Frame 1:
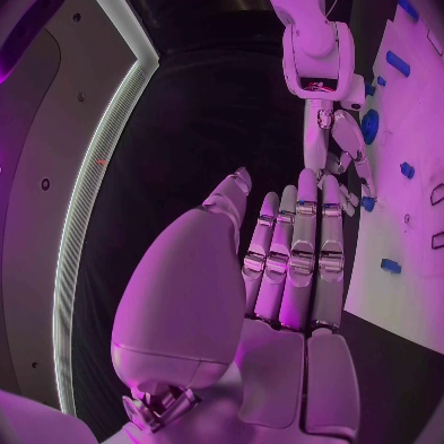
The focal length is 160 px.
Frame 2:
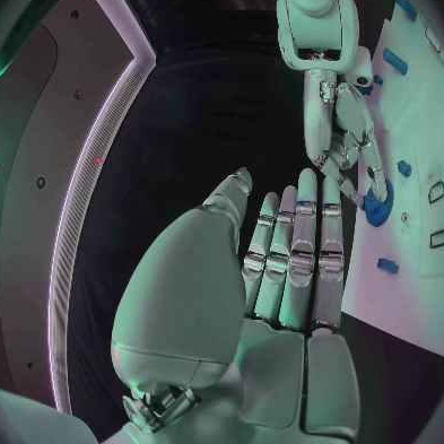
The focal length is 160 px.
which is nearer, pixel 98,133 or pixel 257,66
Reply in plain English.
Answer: Of pixel 98,133 and pixel 257,66, the one in front from the camera's view is pixel 257,66.
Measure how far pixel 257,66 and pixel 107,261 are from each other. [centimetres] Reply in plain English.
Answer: Straight-line distance, pixel 257,66 to pixel 107,261: 133.3 centimeters.
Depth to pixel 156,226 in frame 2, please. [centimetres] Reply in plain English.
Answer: From the lens, pixel 156,226 in frame 2 is about 71.9 centimeters away.
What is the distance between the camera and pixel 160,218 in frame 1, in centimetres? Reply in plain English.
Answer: The camera is separated from pixel 160,218 in frame 1 by 74.2 centimeters.
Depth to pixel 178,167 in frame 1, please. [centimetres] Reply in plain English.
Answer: The camera is separated from pixel 178,167 in frame 1 by 76.7 centimeters.
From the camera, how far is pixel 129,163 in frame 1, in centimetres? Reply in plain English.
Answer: The z-distance from the camera to pixel 129,163 in frame 1 is 93.0 centimeters.
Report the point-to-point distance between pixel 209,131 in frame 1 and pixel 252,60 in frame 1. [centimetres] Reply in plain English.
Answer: Straight-line distance, pixel 209,131 in frame 1 to pixel 252,60 in frame 1: 53.2 centimeters.
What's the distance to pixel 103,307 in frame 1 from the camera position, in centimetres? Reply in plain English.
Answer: The camera is separated from pixel 103,307 in frame 1 by 76.6 centimeters.
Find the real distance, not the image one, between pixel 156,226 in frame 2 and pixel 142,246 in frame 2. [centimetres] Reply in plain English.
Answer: As the crow flies, pixel 156,226 in frame 2 to pixel 142,246 in frame 2 is 12.2 centimeters.
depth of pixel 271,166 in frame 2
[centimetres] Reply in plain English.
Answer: The range from the camera to pixel 271,166 in frame 2 is 61.1 centimeters.
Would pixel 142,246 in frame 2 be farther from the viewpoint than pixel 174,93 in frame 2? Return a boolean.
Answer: False
